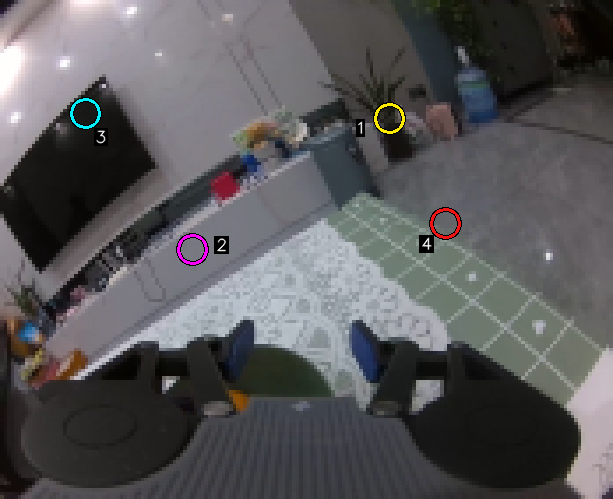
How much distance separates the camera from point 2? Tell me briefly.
Looks like 1.54 m.
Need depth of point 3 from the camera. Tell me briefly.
Estimated at 1.16 m.
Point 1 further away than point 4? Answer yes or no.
yes
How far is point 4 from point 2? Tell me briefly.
approx 1.29 m
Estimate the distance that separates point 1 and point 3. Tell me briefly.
Best guess: 1.87 m.
